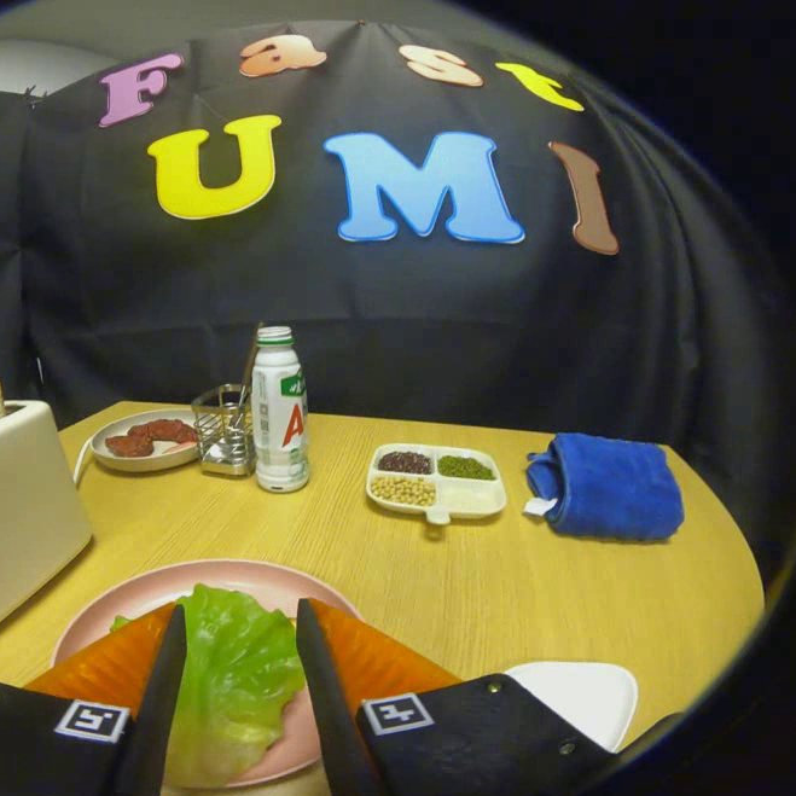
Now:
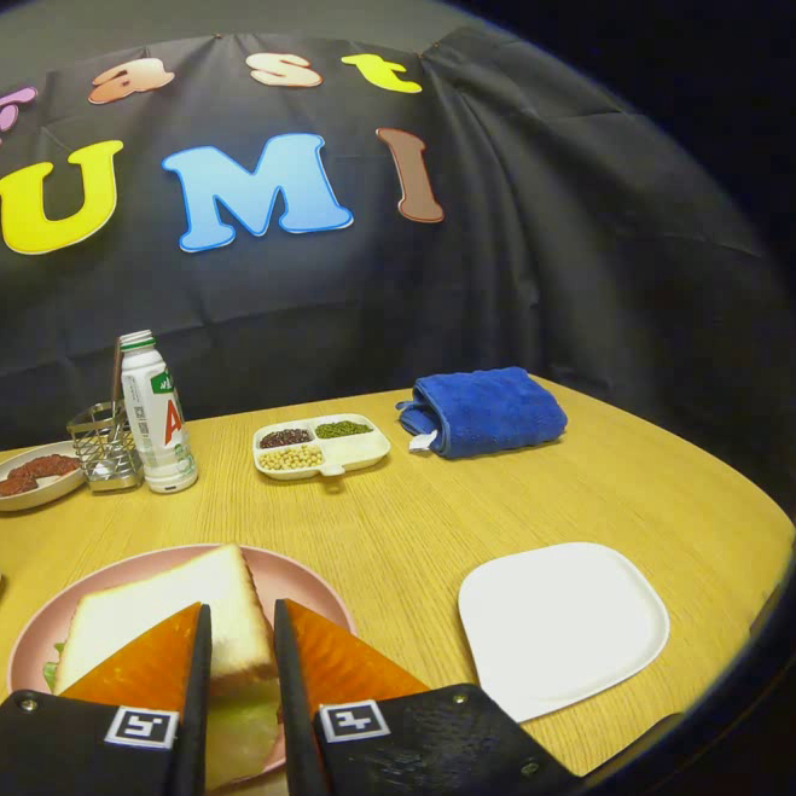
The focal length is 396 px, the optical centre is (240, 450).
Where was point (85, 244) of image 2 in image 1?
[240, 216]
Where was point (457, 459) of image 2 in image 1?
[564, 536]
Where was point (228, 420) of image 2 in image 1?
[358, 424]
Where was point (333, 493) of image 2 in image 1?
[431, 539]
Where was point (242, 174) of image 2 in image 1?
[408, 167]
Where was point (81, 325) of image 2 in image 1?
[228, 296]
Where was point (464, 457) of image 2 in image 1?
[572, 535]
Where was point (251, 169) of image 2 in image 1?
[419, 164]
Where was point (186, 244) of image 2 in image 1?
[345, 232]
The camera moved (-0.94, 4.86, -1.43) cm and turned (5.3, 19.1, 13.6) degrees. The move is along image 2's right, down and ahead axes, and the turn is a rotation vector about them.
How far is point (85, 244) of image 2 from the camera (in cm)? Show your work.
In image 1: (240, 216)
Lens distortion: too large to triangulate
Estimated depth ~ 65.9 cm
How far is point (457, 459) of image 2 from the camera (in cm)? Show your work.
In image 1: (564, 536)
Lens distortion: too large to triangulate
Estimated depth ~ 40.2 cm
